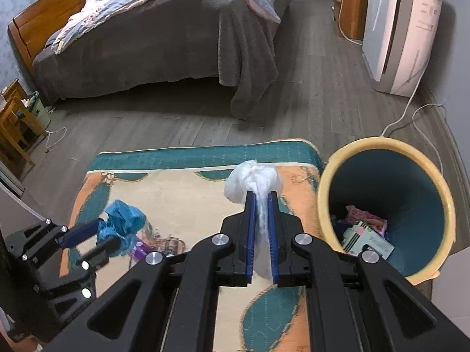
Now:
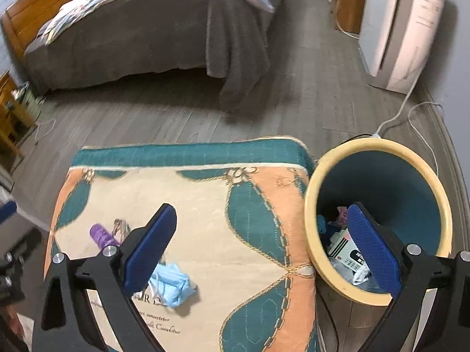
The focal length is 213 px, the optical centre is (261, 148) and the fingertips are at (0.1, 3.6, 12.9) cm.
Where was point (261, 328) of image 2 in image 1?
[280, 315]
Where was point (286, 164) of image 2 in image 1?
[299, 163]
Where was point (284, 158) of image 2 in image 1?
[297, 157]
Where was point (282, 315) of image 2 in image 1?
[300, 301]
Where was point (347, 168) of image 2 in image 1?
[355, 165]
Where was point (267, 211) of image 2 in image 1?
[283, 206]
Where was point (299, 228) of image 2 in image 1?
[312, 220]
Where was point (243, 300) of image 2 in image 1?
[263, 288]
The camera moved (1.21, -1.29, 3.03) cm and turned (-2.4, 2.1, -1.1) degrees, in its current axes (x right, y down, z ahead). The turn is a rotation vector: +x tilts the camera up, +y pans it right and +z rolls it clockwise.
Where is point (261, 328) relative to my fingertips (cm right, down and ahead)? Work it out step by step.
In image 1: (280, 315)
Lens distortion: too large to triangulate
Estimated depth: about 18.8 cm
Right of the camera: about 0.0 cm
Down from the camera: about 21.8 cm
From the fingertips = (right, down, depth) - fingertips = (0.0, 21.8, 18.8) - (0.1, 3.6, 12.9) = (-0.1, 18.2, 5.9) cm
Between the fingers? no
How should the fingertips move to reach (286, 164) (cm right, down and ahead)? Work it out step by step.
In image 1: (299, 163)
Lens distortion: small
Without the rotation = (299, 163) rotated by (2.4, -2.1, 1.1) degrees = (291, 155)
Shift in y = 155 - 164 = -9 px, too small to triangulate
Estimated depth: about 33.0 cm
Right of the camera = (x - centre x) * depth / focal length = (286 - 261) * 33.0 / 213 = 3.9 cm
Down from the camera = (y - centre y) * depth / focal length = (164 - 148) * 33.0 / 213 = 2.5 cm
From the fingertips = (right, down, depth) - fingertips = (3.9, 2.5, 33.0) - (0.1, 3.6, 12.9) = (3.8, -1.1, 20.1) cm
Between the fingers? no
